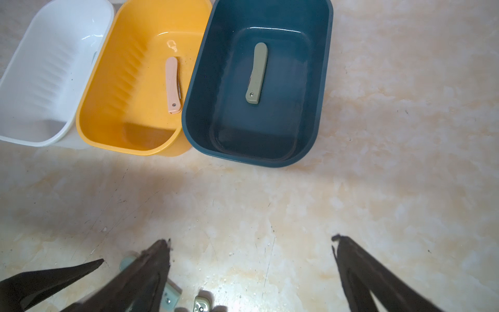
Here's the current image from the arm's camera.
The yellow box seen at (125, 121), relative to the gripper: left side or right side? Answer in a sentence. The yellow box seen at (125, 121) is positioned to the gripper's left.
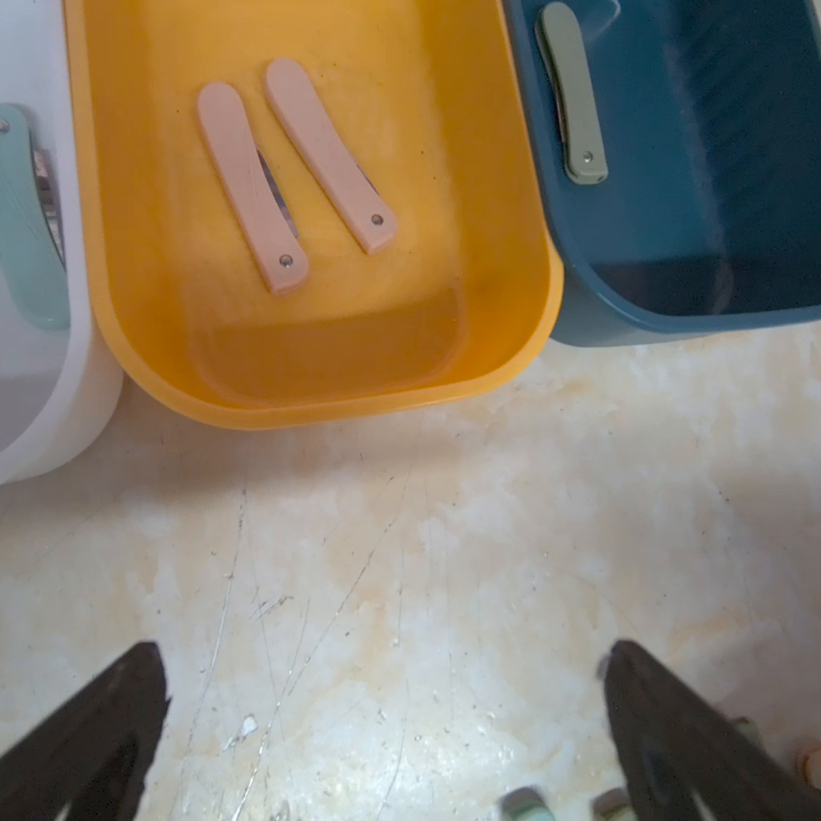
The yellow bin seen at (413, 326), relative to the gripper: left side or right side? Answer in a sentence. The yellow bin seen at (413, 326) is positioned to the gripper's right.
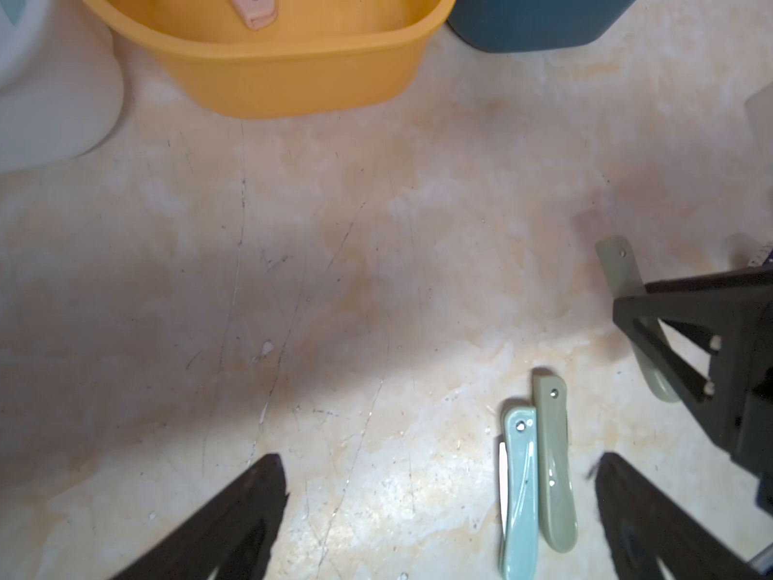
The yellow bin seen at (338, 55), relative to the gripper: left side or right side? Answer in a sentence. The yellow bin seen at (338, 55) is positioned to the gripper's left.
